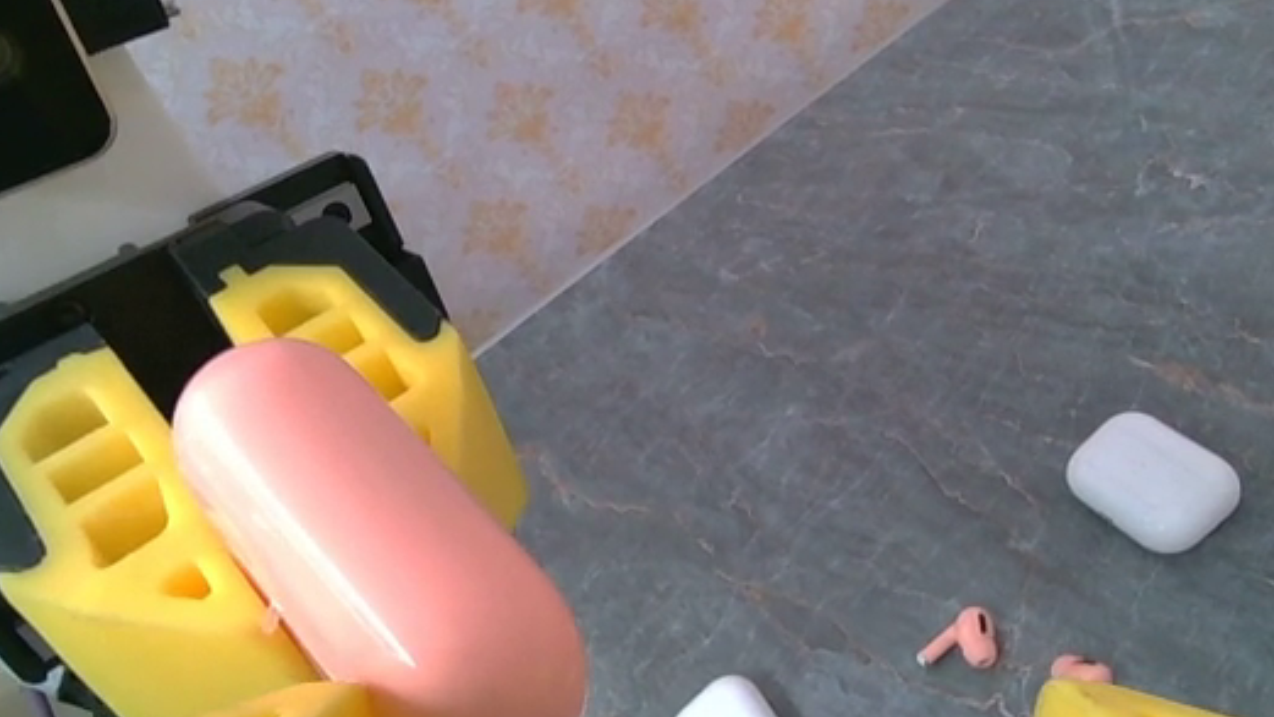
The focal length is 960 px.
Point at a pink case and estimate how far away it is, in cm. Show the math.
Position in the image: (390, 573)
Edges: (299, 639), (478, 503)
Size in the image = sqrt((478 - 299)^2 + (639 - 503)^2) = 225 px
Real size ≈ 2.2 cm
Depth = focal length * real size / size in the image = 960 * 2.2 / 225 = 9.4 cm
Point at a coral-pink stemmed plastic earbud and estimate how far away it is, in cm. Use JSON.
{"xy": [972, 630], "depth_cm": 36.6}
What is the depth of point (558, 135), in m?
0.739
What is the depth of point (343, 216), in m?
0.190
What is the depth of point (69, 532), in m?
0.121
